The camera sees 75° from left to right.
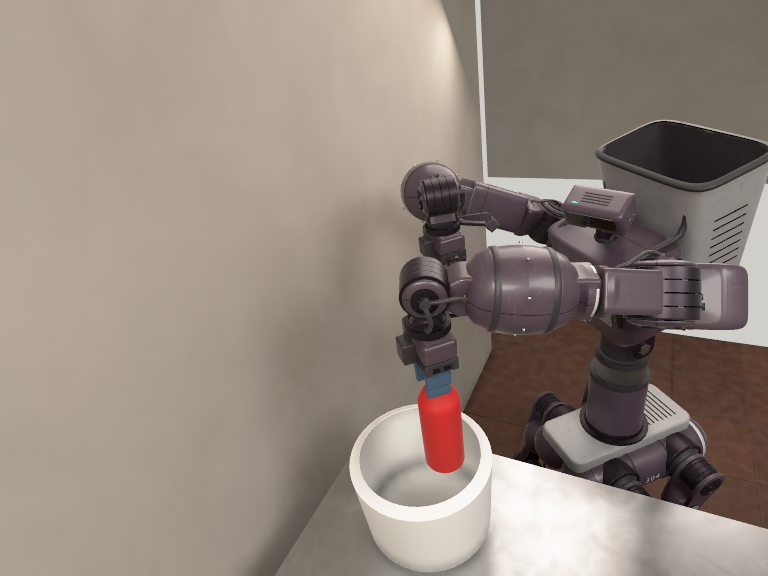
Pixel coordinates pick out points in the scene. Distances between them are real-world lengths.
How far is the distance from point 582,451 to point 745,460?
106.1 cm

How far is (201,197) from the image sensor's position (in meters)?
0.88

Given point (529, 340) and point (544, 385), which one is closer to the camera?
point (544, 385)

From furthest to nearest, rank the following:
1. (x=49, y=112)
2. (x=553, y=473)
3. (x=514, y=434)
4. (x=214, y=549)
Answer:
(x=514, y=434) → (x=553, y=473) → (x=214, y=549) → (x=49, y=112)

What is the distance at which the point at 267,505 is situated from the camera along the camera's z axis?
1.16 m

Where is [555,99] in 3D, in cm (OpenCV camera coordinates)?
(151.9, -167.0, 445.5)

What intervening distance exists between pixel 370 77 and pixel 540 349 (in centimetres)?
195.1

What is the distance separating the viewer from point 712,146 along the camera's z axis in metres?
1.18

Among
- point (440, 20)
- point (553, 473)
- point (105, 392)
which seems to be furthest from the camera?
point (440, 20)

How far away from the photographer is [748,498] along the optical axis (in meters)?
1.92

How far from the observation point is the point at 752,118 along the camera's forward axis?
3902mm

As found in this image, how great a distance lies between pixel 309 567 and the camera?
1.02m

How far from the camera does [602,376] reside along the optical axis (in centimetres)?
144.2

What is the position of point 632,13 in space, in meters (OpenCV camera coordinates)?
(1.919, -2.120, 3.885)

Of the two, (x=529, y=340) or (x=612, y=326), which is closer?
(x=612, y=326)

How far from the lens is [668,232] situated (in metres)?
1.15

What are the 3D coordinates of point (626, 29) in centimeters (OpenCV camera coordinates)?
(190.7, -203.3, 395.6)

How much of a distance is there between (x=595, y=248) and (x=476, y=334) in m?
1.40

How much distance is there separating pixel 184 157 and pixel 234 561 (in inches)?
33.19

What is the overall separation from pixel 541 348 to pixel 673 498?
1336 mm

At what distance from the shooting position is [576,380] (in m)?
2.57

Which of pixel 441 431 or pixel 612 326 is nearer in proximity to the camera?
pixel 441 431

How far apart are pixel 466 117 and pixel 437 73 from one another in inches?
13.63
